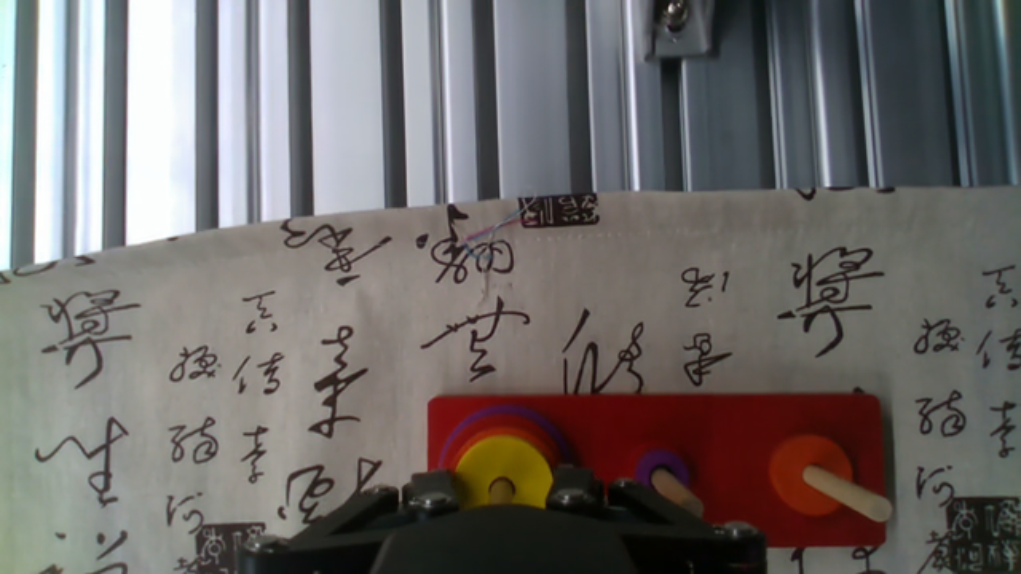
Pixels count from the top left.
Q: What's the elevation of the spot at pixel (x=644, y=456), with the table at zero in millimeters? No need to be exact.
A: 17 millimetres.
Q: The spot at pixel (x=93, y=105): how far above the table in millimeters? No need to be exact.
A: 0 millimetres.
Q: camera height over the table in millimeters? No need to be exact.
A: 302 millimetres.
